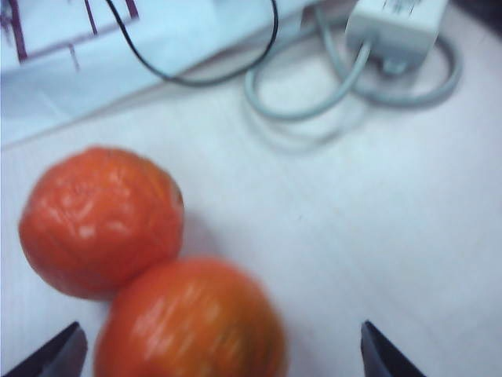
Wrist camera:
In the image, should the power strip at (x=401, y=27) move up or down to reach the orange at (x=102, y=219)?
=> down
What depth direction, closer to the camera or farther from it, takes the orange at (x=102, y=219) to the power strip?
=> farther
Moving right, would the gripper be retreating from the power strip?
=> nope
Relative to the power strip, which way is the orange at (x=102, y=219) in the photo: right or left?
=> left
